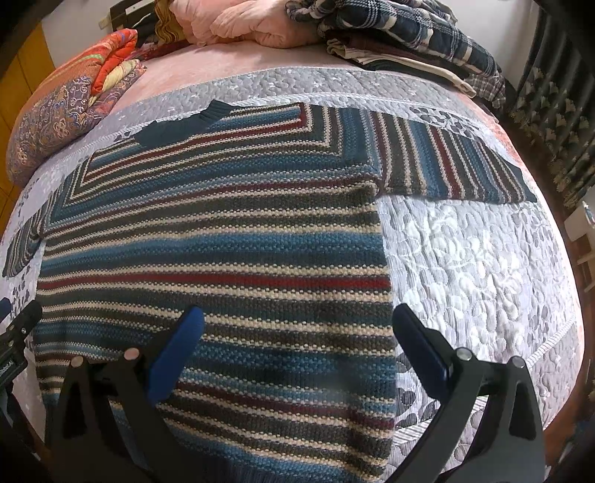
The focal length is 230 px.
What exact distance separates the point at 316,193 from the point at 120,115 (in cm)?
56.9

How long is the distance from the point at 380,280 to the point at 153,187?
0.287 metres

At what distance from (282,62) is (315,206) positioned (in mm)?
476

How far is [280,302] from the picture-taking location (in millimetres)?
187

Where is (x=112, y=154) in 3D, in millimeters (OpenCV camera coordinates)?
(-338, -167, 290)

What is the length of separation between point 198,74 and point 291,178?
1.668ft

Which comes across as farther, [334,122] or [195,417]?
[334,122]

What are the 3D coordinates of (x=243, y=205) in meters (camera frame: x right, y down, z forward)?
(-0.056, -0.042, 0.229)

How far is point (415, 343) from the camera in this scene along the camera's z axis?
88mm

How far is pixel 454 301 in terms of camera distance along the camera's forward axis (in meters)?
0.187

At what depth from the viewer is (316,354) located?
0.168 meters

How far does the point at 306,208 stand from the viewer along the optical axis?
22.1 centimetres

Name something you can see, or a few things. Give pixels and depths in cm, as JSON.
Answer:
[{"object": "grey-white floral quilt", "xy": [476, 260], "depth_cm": 20.6}]

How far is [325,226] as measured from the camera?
8.29 inches

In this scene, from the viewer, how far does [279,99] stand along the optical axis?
0.339 m

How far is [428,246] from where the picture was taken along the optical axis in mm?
214

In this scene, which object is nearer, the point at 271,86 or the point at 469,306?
the point at 469,306

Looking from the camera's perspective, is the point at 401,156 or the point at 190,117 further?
the point at 190,117
